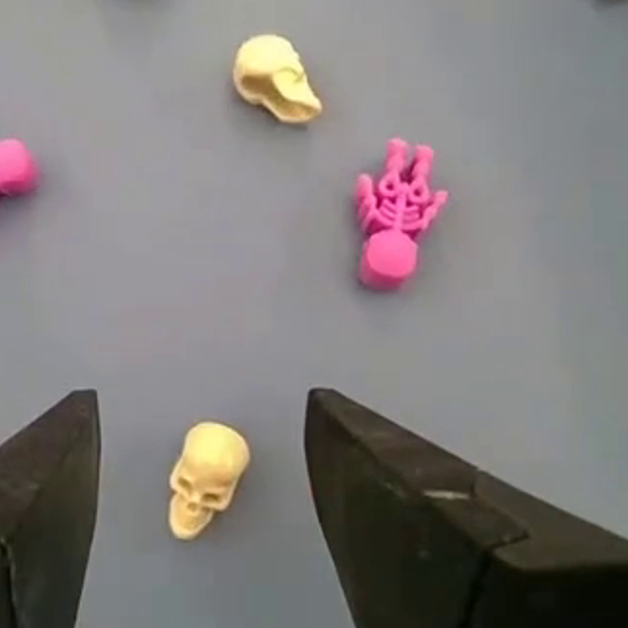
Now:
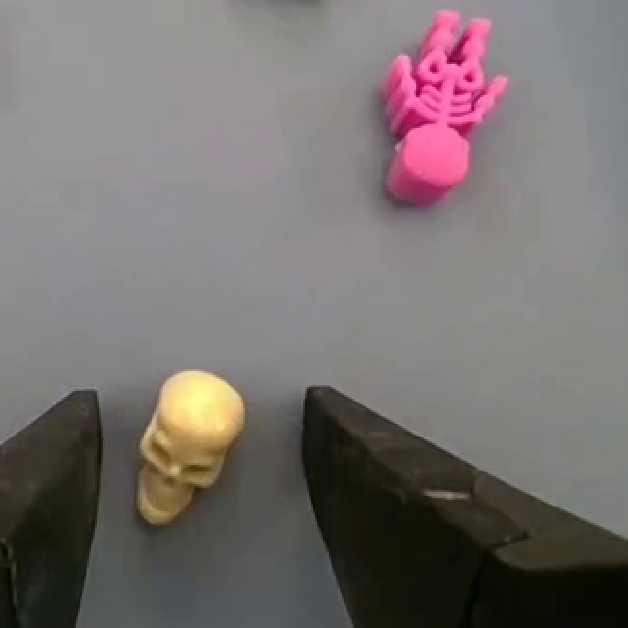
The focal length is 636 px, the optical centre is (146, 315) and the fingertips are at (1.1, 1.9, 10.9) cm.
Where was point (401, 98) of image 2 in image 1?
[366, 209]
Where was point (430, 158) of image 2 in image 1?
[386, 257]
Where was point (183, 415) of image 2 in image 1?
[202, 456]
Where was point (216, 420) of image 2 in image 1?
[227, 458]
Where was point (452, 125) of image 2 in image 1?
[404, 230]
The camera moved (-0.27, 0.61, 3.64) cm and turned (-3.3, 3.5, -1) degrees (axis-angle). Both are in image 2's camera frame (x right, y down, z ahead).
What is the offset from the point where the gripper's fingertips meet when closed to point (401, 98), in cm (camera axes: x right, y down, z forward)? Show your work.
Match in image 1: (366, 209)
Lens distortion: small
With the camera's turn undone = (366, 209) rotated by (3.3, -3.5, 1) degrees = (328, 177)
Shift in y = 177 - 98 = 79 px
Pixels from centre = 177 - 315 = -138 px
Depth = (focal length × move down - pixels from centre × move ahead) / shift = (636 × 0.61 - (-138) × 3.64) / 79 = (387.96 - (-502.32)) / 79 = 890.28 / 79 = 11.3 cm
Right of the camera = (x - centre x) × depth / focal length = (401 - 146) × 11.3 / 636 = 4.5 cm
Down from the camera = (y - centre y) × depth / focal length = (98 - 315) × 11.3 / 636 = -3.9 cm
Offset = (right, down, depth) - fingertips = (4.5, -3.9, 11.3) - (1.1, 1.9, 10.9) = (3.4, -5.8, 0.4) cm
If I closed now, would that point be between the fingertips? no
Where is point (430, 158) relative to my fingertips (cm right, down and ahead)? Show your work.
Match in image 1: (386, 257)
Lens distortion: small
With the camera's turn undone = (386, 257) rotated by (3.3, -3.5, 1) degrees = (345, 225)
Shift in x = 345 - 430 = -85 px
Pixels from centre = 345 - 146 = 199 px
Depth = (focal length × move right - pixels from centre × move ahead) / shift = (636 × (-0.27) - 199 × 3.64) / (-85) = (-171.72 - 724.36) / (-85) = -896.08 / (-85) = 10.5 cm
Right of the camera = (x - centre x) × depth / focal length = (430 - 146) × 10.5 / 636 = 4.7 cm
Down from the camera = (y - centre y) × depth / focal length = (158 - 315) × 10.5 / 636 = -2.6 cm
Offset = (right, down, depth) - fingertips = (4.7, -2.6, 10.5) - (1.1, 1.9, 10.9) = (3.6, -4.5, -0.4) cm
If I closed now, would that point be between the fingertips? no
